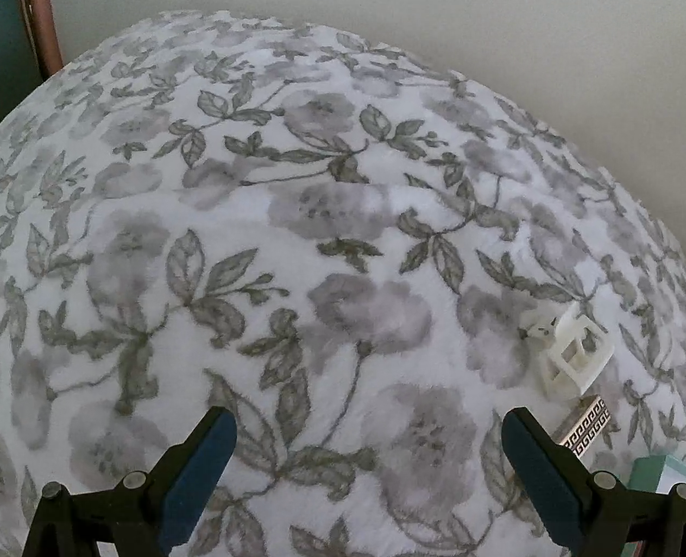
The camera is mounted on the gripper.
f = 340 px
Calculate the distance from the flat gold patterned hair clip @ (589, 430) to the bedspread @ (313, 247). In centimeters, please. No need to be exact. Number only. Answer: 20
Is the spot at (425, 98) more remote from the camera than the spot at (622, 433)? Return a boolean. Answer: True
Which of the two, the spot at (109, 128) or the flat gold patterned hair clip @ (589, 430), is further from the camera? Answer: spot at (109, 128)
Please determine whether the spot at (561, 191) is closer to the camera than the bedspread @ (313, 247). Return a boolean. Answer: False
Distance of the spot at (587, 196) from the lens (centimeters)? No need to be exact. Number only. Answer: 26
